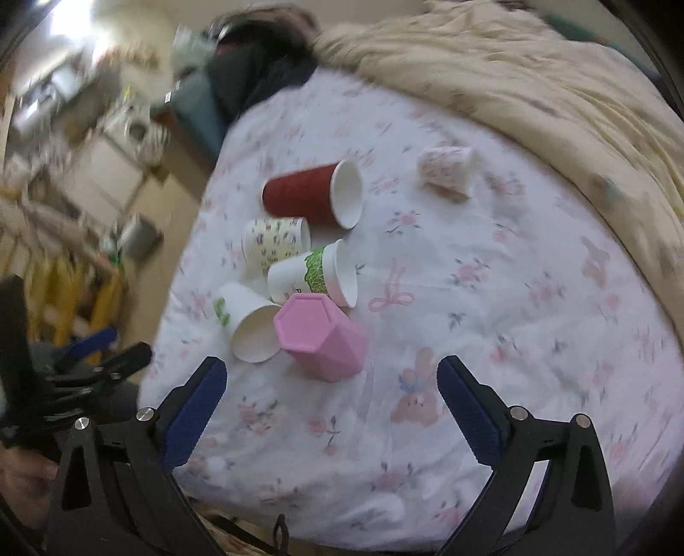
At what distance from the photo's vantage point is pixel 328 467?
0.673 ft

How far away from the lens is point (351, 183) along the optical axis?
328 millimetres

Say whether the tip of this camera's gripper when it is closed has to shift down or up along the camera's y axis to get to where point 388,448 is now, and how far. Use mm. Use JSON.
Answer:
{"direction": "down", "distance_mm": 111}

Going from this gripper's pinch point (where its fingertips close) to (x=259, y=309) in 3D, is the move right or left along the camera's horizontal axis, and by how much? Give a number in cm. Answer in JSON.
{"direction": "left", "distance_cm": 7.1}

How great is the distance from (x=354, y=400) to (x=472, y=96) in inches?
19.73

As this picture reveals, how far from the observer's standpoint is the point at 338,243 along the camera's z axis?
26.2cm

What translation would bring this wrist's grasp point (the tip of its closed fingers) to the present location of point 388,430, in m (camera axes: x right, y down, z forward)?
(0.052, 0.099, 0.085)

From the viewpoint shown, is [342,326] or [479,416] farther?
[342,326]

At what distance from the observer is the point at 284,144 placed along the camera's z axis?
48.0 cm

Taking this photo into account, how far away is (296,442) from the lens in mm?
233

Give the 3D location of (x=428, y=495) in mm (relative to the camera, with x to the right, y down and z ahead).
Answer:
(88, 191, 169)

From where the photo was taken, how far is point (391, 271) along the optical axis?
0.971 feet

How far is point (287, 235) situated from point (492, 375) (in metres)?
0.27

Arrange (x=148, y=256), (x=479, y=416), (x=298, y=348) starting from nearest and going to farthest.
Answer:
(x=479, y=416), (x=298, y=348), (x=148, y=256)

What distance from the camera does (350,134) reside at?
44.0cm

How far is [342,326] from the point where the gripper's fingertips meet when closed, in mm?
74

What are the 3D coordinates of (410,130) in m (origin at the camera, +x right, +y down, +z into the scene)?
(0.144, -0.280, 0.406)

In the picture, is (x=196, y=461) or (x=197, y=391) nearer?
(x=197, y=391)

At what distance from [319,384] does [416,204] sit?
0.26 metres

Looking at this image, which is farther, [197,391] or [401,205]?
[401,205]

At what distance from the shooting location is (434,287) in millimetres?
271

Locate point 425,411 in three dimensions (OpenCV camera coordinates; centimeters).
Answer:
(8.7, 11.8, 21.3)

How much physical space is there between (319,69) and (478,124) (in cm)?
64.6

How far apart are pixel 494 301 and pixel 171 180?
2.26 metres

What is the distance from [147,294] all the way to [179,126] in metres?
1.10

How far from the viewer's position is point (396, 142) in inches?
15.80

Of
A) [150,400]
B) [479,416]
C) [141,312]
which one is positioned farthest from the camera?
[141,312]
